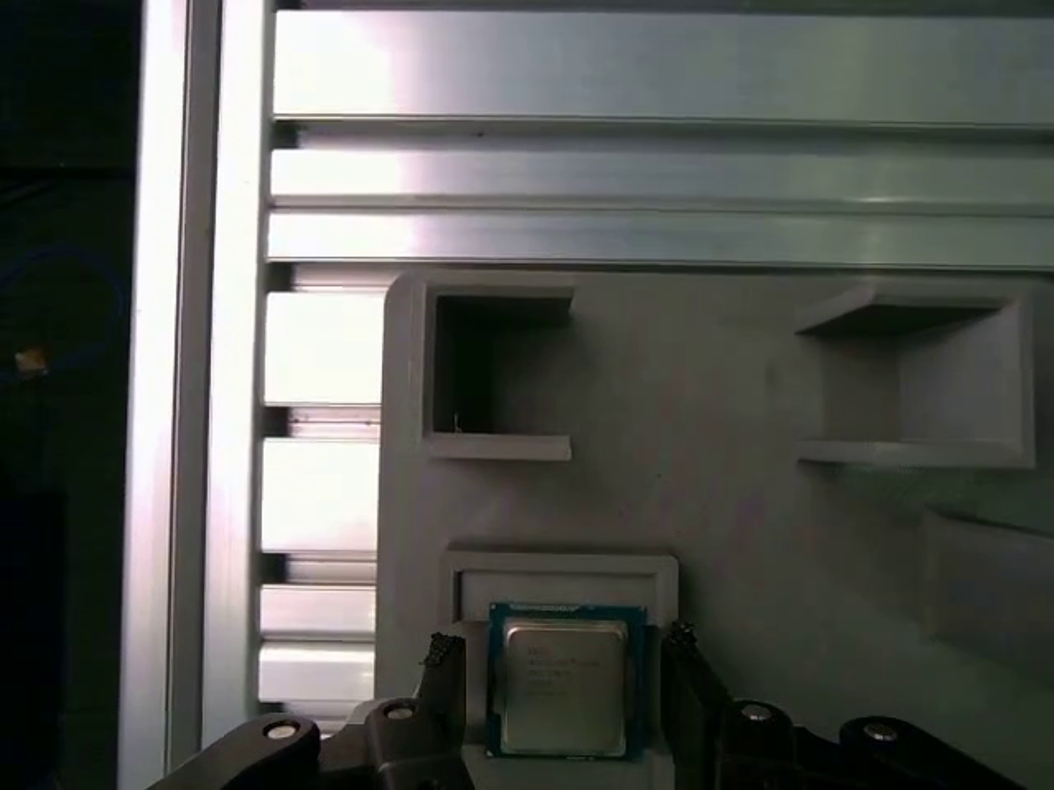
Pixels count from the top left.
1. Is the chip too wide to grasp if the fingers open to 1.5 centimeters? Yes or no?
Yes.
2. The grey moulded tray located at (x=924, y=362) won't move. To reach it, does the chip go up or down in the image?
Up.
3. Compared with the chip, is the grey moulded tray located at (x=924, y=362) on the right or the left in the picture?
Right.
